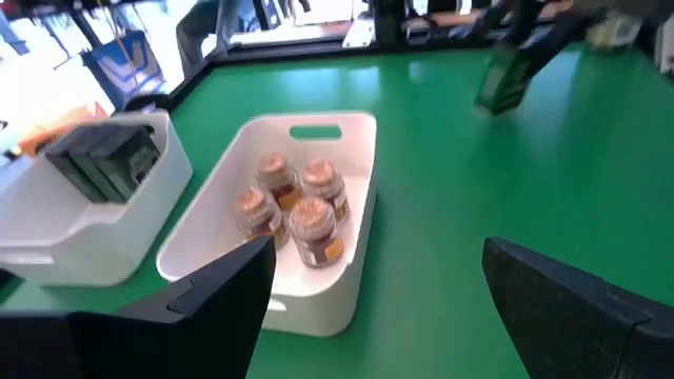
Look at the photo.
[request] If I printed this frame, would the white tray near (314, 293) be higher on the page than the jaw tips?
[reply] No
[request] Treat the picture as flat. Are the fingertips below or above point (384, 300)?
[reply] Above
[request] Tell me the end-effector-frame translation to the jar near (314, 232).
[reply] 31 mm to the left; 68 mm down; 151 mm forward
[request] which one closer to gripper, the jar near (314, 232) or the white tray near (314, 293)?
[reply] The white tray
